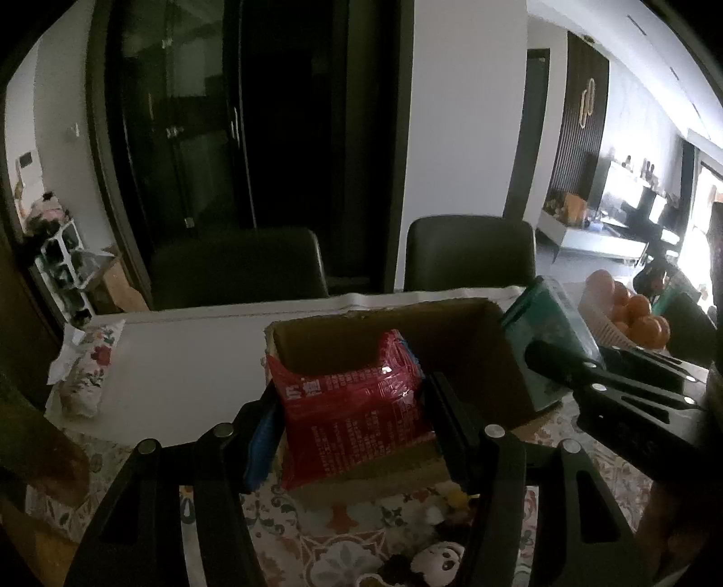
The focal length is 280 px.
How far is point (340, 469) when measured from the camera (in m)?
0.093

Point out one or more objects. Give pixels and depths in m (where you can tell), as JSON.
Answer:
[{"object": "tissue pack", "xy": [542, 330], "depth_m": 0.139}, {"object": "open cardboard box", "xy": [452, 334], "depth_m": 0.302}, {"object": "red soft pack", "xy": [357, 407], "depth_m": 0.095}, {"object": "floral cloth roll", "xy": [91, 370]}]

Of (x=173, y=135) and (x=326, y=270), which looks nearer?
(x=173, y=135)

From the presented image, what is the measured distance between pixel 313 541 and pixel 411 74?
139.4cm

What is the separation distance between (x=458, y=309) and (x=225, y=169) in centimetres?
131.4

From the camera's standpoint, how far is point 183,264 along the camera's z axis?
1.526ft

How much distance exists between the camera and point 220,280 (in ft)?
1.603

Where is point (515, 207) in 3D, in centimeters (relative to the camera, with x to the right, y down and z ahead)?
(173.4, -109.4, 257.2)

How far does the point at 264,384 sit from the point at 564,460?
1.238 feet

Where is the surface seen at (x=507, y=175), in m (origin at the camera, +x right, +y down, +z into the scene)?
(0.793, -0.698, 1.204)

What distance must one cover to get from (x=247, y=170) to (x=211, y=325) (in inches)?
39.76

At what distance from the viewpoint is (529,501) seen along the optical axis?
0.231m

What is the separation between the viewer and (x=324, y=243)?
1513 millimetres

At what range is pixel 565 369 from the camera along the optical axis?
11.1 cm

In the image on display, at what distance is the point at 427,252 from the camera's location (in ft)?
1.818

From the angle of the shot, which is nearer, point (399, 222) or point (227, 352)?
point (227, 352)

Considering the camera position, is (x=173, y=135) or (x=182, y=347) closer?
(x=182, y=347)

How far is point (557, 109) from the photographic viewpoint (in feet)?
5.062
